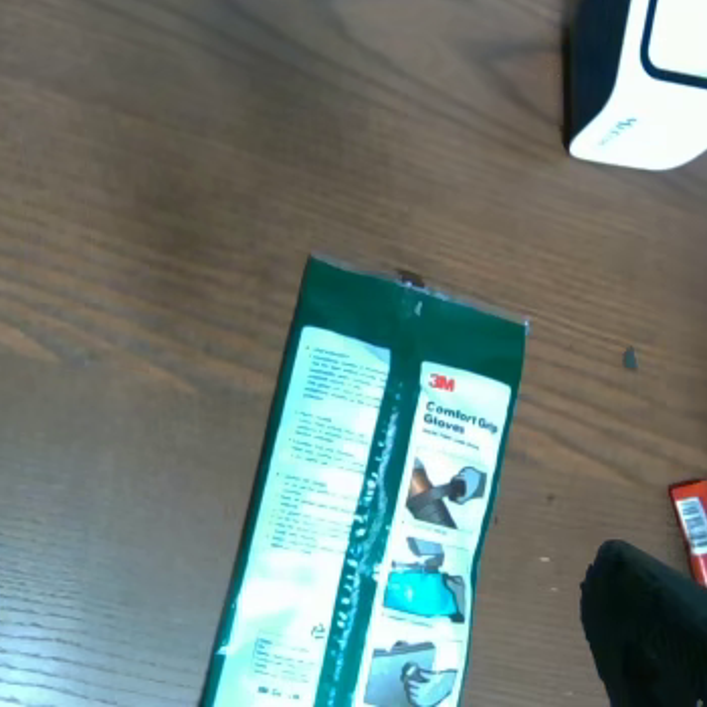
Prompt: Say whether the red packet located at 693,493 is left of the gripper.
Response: no

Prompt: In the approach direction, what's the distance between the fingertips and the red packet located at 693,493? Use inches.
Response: 10.0

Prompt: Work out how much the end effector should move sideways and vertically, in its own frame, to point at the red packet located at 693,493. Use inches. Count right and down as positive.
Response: (10.1, 7.5)

